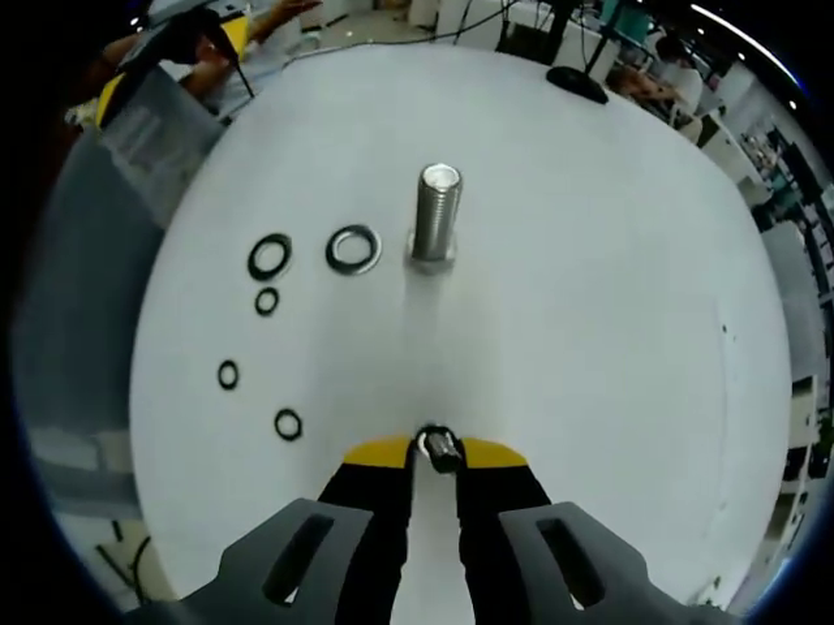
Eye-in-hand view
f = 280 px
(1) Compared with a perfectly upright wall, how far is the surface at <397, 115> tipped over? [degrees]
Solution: 90°
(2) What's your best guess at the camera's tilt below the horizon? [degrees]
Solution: 72°
